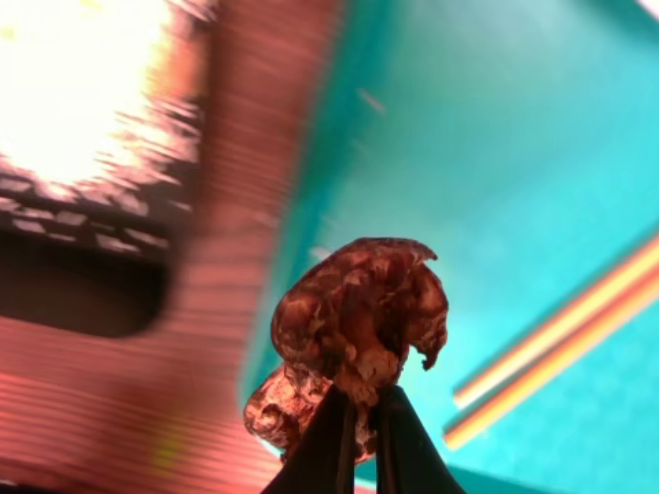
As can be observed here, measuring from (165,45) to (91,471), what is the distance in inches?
9.13

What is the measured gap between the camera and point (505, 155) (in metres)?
0.16

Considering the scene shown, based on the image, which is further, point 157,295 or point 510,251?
point 157,295

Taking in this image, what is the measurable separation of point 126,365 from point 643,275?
23.6 centimetres

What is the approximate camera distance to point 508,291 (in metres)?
0.18

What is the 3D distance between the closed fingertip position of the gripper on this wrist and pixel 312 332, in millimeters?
19

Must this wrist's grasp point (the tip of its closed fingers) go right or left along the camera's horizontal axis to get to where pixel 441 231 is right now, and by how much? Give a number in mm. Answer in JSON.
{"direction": "right", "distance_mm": 37}

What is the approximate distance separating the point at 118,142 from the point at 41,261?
6.8cm

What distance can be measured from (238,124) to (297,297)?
9.3 cm

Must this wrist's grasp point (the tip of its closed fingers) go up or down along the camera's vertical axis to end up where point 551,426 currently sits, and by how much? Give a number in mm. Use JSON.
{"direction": "down", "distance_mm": 54}

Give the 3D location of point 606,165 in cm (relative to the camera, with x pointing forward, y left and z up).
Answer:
(15.6, -10.2, 3.0)

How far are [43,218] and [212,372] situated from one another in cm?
9.8

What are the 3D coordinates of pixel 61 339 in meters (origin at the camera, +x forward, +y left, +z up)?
(0.219, 0.126, -0.044)

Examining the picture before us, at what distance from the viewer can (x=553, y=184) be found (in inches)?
6.34

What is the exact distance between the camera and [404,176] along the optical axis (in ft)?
0.55

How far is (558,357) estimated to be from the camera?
0.630 ft

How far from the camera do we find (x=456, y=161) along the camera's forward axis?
0.531 ft

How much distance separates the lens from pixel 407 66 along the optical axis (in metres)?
0.15

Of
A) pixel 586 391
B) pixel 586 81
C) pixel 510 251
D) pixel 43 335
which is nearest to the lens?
pixel 586 81

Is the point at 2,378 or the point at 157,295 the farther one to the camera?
the point at 2,378

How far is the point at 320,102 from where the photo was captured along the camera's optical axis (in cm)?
16.0

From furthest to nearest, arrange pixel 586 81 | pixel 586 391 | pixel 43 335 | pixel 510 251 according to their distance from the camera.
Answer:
pixel 43 335
pixel 586 391
pixel 510 251
pixel 586 81

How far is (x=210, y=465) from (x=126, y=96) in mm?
192

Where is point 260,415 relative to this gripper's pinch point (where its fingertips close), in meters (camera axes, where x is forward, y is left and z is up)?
(0.014, 0.024, -0.006)

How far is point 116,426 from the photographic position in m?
0.24

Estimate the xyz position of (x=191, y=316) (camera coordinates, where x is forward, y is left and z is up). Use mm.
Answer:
(206, 61, -31)
